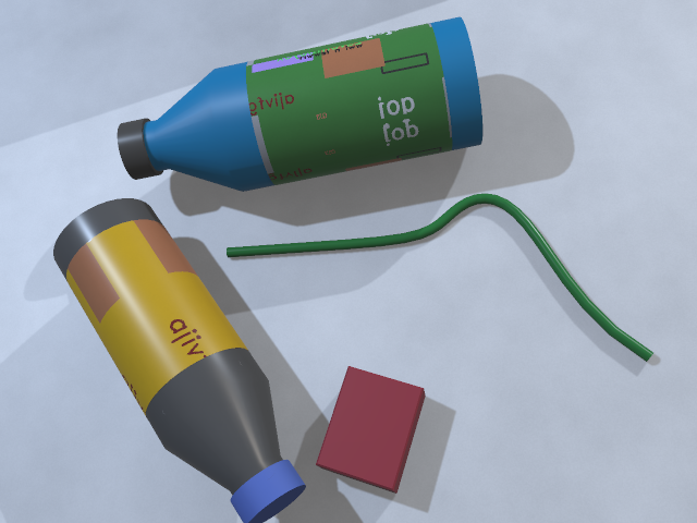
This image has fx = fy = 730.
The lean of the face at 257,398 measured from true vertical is 27 degrees.
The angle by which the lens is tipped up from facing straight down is 23 degrees.
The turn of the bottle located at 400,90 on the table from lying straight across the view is 8 degrees.
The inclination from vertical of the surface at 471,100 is 40 degrees.
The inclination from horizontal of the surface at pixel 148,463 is 0 degrees.
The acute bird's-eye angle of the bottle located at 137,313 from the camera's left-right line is 54 degrees.
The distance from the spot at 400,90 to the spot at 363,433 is 15.7 cm.
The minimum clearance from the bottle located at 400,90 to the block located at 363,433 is 9.9 cm.
